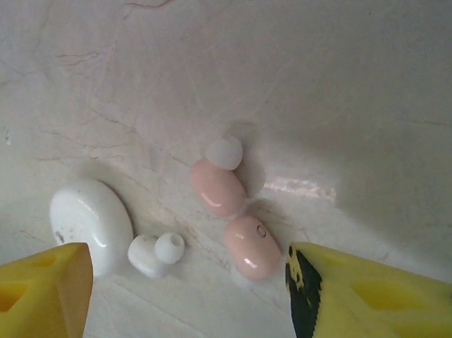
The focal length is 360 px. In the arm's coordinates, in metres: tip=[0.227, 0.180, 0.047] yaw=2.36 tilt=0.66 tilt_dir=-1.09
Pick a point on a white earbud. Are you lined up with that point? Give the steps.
White earbud: at (153, 253)
Spot straight below the gripper: (250, 208)
Gap right in the picture ≈ -0.041 m
Gap up in the picture ≈ -0.032 m
Picture right, in the arm's axes = (cos(yaw), sin(yaw)) = (cos(2.36), sin(2.36)) = (-0.710, 0.704)
Picture up, in the arm's axes = (-sin(yaw), cos(yaw)) = (-0.704, -0.710)
Move = gap right · picture right + gap up · picture up = -0.041 · (-0.710, 0.704) + (-0.032) · (-0.704, -0.710) = (0.052, -0.006) m
Target = tip + move = (0.227, 0.180) + (0.052, -0.006) = (0.279, 0.174) m
Length of the move = √(0.052² + (-0.006)²) = 0.052 m
Lined up (within 0.02 m)? 0.052 ≥ 0.02, so no
